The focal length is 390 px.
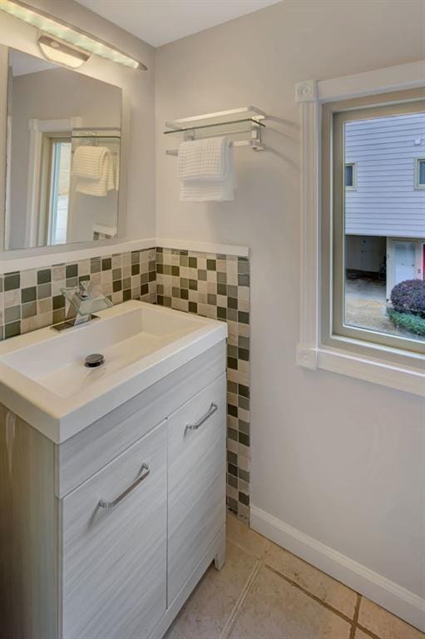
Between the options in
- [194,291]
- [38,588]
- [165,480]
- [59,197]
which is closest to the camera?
[38,588]

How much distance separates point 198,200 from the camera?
1.53 m

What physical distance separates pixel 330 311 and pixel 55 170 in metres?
1.13

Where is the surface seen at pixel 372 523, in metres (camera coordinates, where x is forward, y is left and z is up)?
(1.45, -0.60, -0.77)

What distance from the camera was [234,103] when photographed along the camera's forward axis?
1527 mm

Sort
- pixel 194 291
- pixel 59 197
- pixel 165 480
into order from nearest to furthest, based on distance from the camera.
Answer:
pixel 165 480 → pixel 59 197 → pixel 194 291

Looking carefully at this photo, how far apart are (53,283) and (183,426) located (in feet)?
2.37

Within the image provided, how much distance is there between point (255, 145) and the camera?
56.4 inches

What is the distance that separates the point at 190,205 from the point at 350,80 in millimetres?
789

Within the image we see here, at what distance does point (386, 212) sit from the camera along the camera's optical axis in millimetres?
1336

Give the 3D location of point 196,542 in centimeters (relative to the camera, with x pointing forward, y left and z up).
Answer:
(141, 6, -82)

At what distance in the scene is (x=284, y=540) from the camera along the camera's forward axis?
1700mm

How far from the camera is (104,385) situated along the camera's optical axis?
0.97 m

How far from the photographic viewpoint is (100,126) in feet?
5.01

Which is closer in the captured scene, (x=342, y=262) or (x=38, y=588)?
(x=38, y=588)

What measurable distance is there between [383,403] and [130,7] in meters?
1.71

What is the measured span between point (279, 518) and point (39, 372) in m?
1.21

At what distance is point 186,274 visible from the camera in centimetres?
182

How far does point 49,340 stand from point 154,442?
0.51 meters

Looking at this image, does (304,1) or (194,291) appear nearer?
(304,1)

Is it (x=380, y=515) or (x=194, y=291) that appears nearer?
(x=380, y=515)

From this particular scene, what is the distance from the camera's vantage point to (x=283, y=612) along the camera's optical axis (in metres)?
1.43

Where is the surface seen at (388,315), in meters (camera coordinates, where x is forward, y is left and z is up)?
(1.39, -0.64, 0.01)
